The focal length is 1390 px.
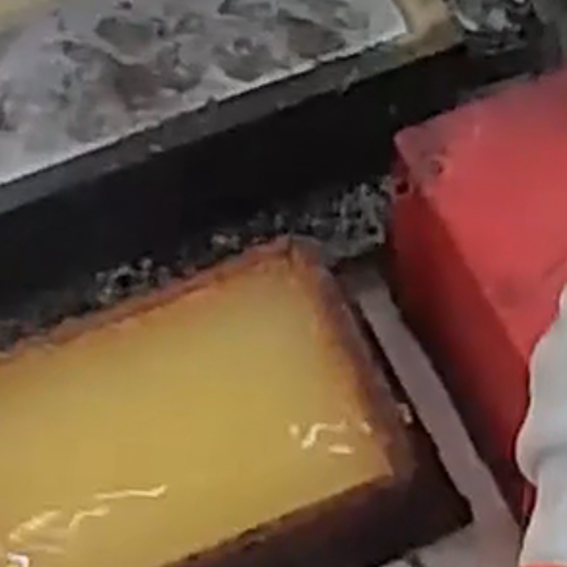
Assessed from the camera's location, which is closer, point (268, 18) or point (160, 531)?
point (160, 531)

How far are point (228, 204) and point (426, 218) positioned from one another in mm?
232

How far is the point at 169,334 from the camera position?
0.617 m

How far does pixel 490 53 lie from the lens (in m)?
0.668

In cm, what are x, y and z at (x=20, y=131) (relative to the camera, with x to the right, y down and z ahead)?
(-12.4, -7.2, 65.9)

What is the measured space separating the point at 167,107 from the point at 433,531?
23.2cm

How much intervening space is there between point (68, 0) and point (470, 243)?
26.1cm

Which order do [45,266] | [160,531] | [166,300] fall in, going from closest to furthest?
[160,531]
[166,300]
[45,266]

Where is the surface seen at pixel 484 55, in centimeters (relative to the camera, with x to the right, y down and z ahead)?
(9.8, -11.1, 66.7)

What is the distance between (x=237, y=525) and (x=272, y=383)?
65 millimetres

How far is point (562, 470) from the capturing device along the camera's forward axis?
462 mm

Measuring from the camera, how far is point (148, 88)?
0.666 meters

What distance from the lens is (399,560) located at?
0.618 meters

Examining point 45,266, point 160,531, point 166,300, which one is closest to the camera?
point 160,531

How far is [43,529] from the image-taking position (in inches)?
22.56

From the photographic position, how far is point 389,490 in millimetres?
574

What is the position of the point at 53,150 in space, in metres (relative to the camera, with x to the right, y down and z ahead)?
(-0.108, -0.062, 0.651)

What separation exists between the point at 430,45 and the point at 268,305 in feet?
0.502

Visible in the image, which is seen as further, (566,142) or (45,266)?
(45,266)

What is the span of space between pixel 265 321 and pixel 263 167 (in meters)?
0.200

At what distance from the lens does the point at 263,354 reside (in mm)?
603

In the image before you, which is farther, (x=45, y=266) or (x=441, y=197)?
(x=45, y=266)

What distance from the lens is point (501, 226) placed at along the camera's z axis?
0.570 meters
